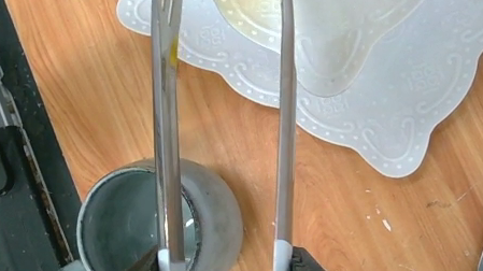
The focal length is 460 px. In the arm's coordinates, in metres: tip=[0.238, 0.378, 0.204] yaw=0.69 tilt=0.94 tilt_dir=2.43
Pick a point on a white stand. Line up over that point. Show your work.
White stand: at (399, 82)
Where the gripper would land: (301, 237)
Offset right in the image: about 0.068 m
Offset up in the image: about 0.105 m
Image right, in the arm's axes = (cos(yaw), sin(yaw)) = (cos(0.69), sin(0.69)) = (0.771, 0.637)
Image up, in the arm's axes = (-sin(yaw), cos(yaw)) = (-0.637, 0.771)
Move = offset right * image right + offset up * image up = 0.068 * (0.771, 0.637) + 0.105 * (-0.637, 0.771) = (-0.014, 0.124) m
Goal = tip + move = (0.238, 0.378) + (-0.014, 0.124) = (0.224, 0.502) m
Length of the move = sqrt((-0.014)^2 + 0.124^2) = 0.125 m
Lined up before the move (within 0.02 m)? 0.125 >= 0.02, so no
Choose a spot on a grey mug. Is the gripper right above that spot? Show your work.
Grey mug: at (109, 227)
Where the gripper would land: (301, 237)
Offset right in the image: about -0.121 m
Offset up in the image: about 0.008 m
Image right, in the arm's axes = (cos(yaw), sin(yaw)) = (cos(0.69), sin(0.69)) = (0.771, 0.637)
Image up, in the arm's axes = (-sin(yaw), cos(yaw)) = (-0.637, 0.771)
Move = offset right * image right + offset up * image up = -0.121 * (0.771, 0.637) + 0.008 * (-0.637, 0.771) = (-0.098, -0.071) m
Goal = tip + move = (0.238, 0.378) + (-0.098, -0.071) = (0.140, 0.307) m
Length of the move = sqrt((-0.098)^2 + (-0.071)^2) = 0.121 m
Lined up (within 0.02 m)? 0.121 >= 0.02, so no
